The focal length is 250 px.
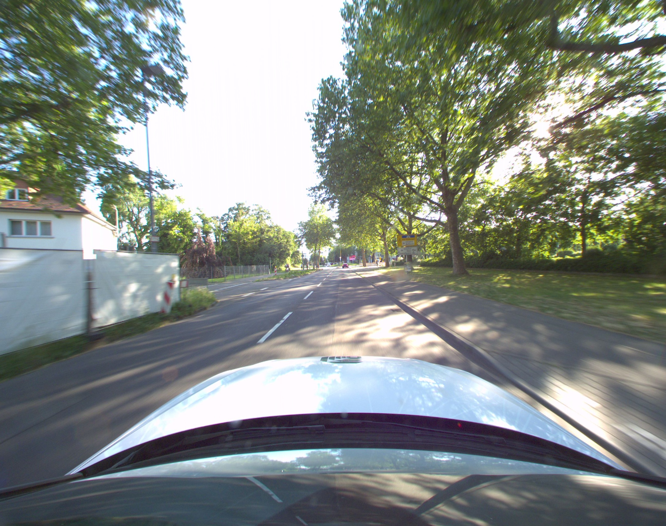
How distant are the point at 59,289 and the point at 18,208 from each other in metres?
26.8

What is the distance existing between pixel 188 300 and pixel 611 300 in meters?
13.5

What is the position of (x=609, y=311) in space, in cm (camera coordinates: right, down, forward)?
(626, 115, 575)

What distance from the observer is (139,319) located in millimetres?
6763

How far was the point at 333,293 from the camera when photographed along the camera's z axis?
40.6 feet

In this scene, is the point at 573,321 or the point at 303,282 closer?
the point at 573,321

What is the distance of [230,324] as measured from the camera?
6.37m

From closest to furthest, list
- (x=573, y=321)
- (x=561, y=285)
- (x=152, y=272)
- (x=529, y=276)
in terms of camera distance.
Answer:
(x=573, y=321) < (x=152, y=272) < (x=561, y=285) < (x=529, y=276)

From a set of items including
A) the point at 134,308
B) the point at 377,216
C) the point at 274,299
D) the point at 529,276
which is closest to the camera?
the point at 134,308

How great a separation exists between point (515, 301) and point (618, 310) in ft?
6.97

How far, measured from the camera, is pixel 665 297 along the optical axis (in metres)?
6.89

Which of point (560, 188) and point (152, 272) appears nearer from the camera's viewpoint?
point (152, 272)

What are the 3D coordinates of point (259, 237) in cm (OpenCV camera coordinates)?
(-1717, -522, 5463)

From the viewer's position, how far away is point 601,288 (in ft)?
34.4

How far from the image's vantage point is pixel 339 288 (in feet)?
48.4

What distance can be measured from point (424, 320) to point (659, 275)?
603 inches

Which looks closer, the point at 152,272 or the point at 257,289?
the point at 152,272

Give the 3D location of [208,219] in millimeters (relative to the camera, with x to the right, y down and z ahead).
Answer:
(-28213, -9104, 54382)

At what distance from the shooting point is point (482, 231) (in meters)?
32.6

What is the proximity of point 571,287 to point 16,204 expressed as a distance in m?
40.0

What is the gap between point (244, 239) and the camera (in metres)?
57.7

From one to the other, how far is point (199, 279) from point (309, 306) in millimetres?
7324

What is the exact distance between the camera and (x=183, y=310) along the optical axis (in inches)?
337
